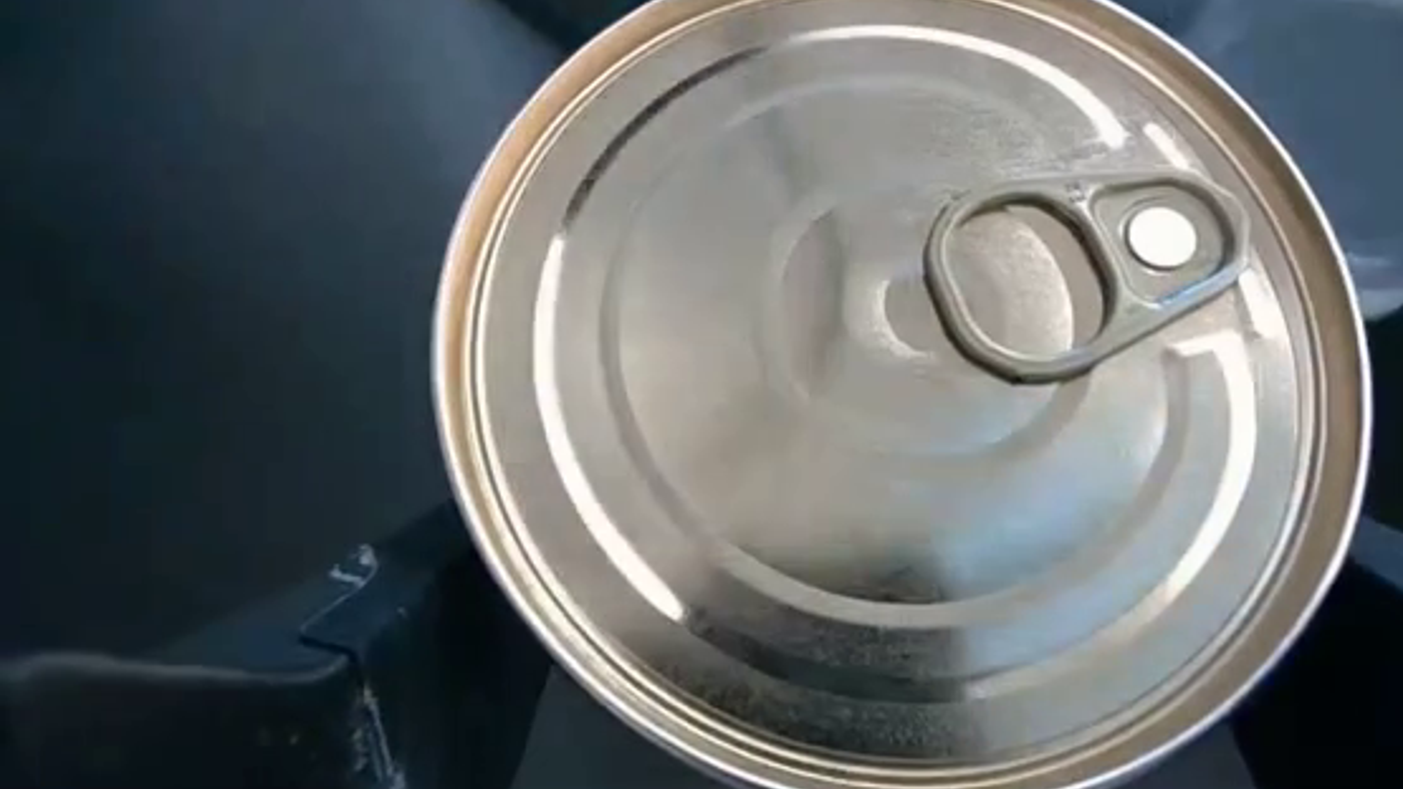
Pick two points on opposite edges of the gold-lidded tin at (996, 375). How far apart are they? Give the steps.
Physical span ≈ 9.1 cm
Opposite edges: (436, 375), (1368, 375)
Apparent span = 1368 − 436 = 932 px
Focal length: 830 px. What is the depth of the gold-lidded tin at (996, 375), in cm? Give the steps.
Depth = focal length × physical span / apparent span = 830 × 9.1 / 932 = 8.1 cm
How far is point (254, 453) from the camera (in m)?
0.223
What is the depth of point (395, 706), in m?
0.064
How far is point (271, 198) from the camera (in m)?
0.253
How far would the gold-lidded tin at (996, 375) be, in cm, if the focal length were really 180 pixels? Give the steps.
Depth = focal length × physical span / apparent span = 180 × 9.1 / 932 = 1.8 cm
